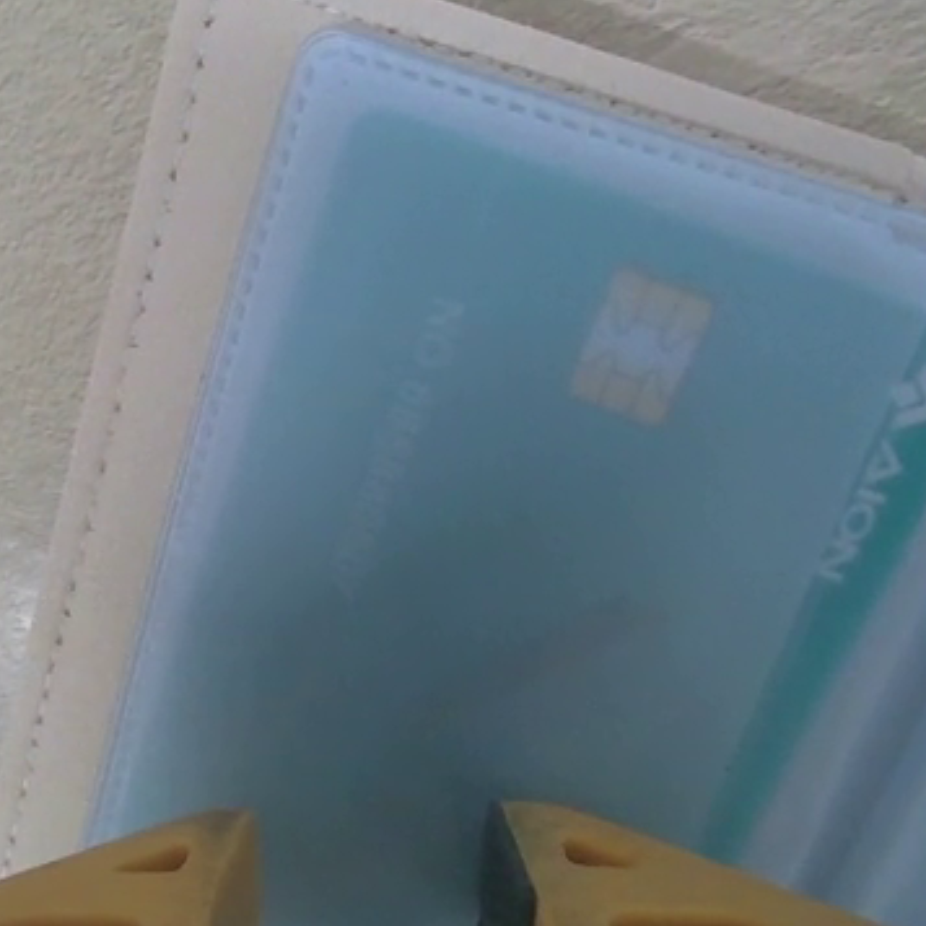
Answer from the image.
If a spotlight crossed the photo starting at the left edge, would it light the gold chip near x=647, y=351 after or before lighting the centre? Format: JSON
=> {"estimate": "after"}
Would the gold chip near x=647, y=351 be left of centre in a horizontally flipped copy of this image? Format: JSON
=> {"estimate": "yes"}
